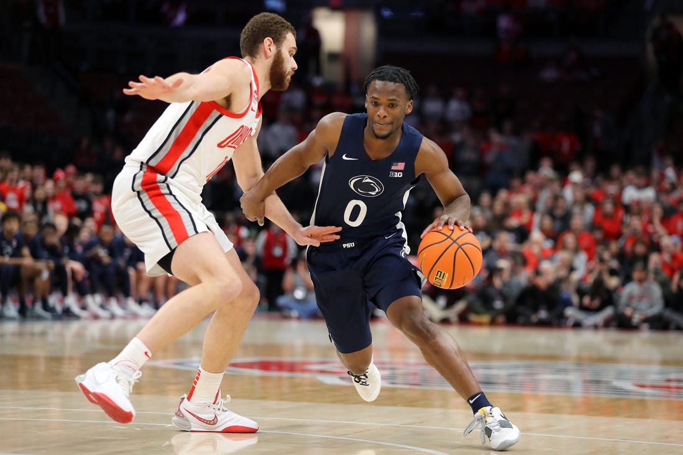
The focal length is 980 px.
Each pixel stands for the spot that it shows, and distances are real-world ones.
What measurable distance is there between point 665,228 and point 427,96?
26.2 feet

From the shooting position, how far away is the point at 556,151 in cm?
2123

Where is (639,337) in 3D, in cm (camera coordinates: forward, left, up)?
(1314, -399, -148)

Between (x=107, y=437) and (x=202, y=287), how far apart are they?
0.82m

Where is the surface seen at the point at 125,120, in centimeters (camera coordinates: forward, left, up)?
(2158, 475, 237)

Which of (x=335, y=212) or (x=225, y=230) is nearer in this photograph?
(x=335, y=212)

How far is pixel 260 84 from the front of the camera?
16.6ft

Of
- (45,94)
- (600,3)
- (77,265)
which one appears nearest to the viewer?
(77,265)

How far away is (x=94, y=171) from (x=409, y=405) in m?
13.2

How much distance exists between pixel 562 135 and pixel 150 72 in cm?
964

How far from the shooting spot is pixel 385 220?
5.51 meters

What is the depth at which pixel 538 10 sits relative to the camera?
84.8ft

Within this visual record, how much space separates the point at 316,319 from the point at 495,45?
12112 mm

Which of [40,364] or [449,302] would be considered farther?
[449,302]

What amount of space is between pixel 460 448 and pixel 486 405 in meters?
0.29

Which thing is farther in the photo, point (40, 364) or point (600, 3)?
point (600, 3)

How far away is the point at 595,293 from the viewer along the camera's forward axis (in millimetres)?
15234

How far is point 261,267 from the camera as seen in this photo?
17359 mm

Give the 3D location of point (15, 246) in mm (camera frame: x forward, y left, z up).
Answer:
(14000, 4662, -275)

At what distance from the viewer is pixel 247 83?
4.77 metres

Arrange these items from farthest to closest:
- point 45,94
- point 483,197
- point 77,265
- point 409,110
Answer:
point 45,94 > point 483,197 > point 77,265 > point 409,110

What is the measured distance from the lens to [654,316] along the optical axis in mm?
14867

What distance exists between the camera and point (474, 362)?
905cm
